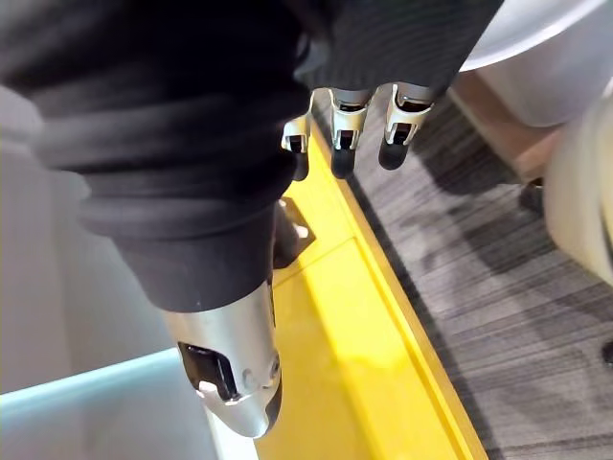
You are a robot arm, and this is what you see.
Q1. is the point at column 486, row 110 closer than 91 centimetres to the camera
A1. yes

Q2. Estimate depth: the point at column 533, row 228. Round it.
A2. about 51 centimetres

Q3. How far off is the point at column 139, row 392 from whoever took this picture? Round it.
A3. about 82 centimetres

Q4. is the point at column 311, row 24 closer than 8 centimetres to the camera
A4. yes

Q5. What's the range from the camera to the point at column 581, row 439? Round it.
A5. about 46 centimetres

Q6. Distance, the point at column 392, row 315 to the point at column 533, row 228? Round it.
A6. about 30 centimetres

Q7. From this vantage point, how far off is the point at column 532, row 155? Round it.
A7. about 41 centimetres

